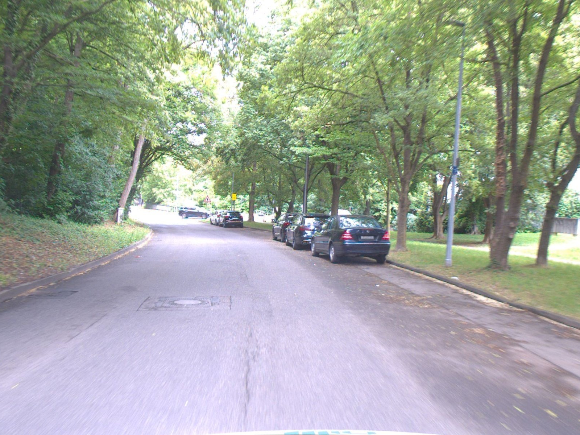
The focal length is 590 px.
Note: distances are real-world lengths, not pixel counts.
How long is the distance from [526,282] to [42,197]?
18.7 metres

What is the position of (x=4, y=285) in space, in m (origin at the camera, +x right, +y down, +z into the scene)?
(-4.94, 1.12, 10.22)

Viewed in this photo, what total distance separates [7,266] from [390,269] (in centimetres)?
930

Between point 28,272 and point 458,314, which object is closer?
point 458,314

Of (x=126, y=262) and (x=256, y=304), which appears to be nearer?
(x=256, y=304)

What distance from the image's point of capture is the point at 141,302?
9.67 meters

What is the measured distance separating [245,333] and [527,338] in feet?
11.5

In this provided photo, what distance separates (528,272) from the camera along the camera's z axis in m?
13.4

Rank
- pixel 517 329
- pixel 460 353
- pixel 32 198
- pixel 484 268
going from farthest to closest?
1. pixel 32 198
2. pixel 484 268
3. pixel 517 329
4. pixel 460 353

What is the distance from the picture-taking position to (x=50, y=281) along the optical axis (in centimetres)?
1193

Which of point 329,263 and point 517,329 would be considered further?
point 329,263

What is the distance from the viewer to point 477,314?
8862mm

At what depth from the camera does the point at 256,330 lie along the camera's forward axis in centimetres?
764

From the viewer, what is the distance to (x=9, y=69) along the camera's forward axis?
14408mm

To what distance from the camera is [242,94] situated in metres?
37.2

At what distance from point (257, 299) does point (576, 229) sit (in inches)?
1472

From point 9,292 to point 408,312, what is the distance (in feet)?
21.6

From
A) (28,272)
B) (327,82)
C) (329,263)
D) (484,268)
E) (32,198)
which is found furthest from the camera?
(32,198)

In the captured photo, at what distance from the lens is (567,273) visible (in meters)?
13.4

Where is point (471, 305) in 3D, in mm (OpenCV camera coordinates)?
(3018, 1396, 9671)

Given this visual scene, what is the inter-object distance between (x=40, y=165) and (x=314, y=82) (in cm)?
1307

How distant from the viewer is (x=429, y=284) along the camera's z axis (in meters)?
12.7

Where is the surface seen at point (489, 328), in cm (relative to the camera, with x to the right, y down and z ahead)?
(267, 141, 781)
